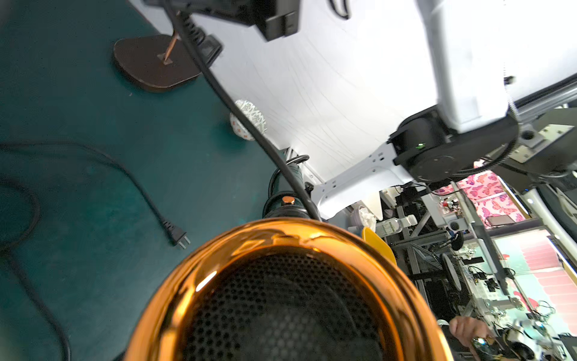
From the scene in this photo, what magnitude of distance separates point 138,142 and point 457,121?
0.517 meters

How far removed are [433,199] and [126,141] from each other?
0.886 m

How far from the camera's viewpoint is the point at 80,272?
0.263 meters

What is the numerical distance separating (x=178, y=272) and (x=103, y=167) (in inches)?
14.88

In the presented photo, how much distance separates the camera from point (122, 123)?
1.228 feet

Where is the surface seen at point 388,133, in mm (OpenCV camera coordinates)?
(335, -124, 658)

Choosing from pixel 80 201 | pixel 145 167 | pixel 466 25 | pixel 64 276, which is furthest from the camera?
pixel 145 167

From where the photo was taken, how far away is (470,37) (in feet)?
0.675

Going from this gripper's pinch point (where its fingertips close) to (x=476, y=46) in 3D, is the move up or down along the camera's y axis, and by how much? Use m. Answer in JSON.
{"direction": "up", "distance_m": 0.176}

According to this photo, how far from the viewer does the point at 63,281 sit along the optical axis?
25.0 cm

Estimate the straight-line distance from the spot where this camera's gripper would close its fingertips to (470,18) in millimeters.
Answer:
280

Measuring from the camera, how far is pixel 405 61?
0.523m

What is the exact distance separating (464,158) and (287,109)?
0.487 meters

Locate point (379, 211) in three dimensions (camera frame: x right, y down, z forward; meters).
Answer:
(0.450, 0.168, 0.965)

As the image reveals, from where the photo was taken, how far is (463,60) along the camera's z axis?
0.724ft

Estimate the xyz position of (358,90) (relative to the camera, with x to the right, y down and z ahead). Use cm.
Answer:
(21.5, -22.9, 59.2)

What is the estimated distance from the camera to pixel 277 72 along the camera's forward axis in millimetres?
602

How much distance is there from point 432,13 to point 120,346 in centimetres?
51.1

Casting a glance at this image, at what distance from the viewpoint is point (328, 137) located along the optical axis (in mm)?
708

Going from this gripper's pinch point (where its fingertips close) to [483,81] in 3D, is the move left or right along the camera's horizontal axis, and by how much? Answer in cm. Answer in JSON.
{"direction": "right", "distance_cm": 23.0}

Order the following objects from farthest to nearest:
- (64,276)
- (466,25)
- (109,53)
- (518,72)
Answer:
(518,72)
(109,53)
(64,276)
(466,25)

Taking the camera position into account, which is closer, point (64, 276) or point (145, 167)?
point (64, 276)

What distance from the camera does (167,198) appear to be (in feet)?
1.237

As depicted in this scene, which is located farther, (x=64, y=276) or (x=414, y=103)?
(x=414, y=103)

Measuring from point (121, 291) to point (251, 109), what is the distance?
477 millimetres

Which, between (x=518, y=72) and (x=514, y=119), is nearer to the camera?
(x=514, y=119)

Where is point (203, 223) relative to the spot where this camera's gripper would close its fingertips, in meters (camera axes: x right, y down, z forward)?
(-0.164, 0.043, 0.310)
